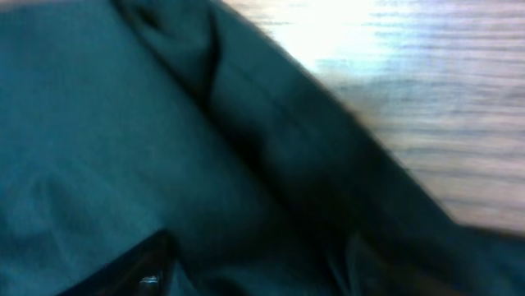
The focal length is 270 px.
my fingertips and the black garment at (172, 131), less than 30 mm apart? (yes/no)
No
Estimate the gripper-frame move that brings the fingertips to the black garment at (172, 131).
Left: 39 mm / up: 27 mm / forward: 40 mm
